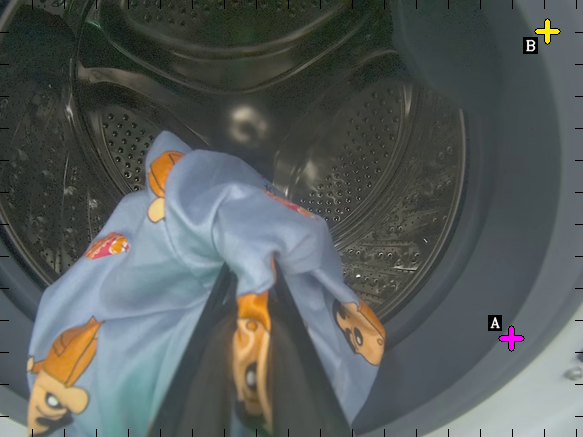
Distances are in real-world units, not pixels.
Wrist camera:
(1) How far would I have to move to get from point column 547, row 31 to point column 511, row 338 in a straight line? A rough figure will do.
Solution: 11cm
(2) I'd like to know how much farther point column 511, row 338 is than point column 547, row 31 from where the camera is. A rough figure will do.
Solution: 5cm
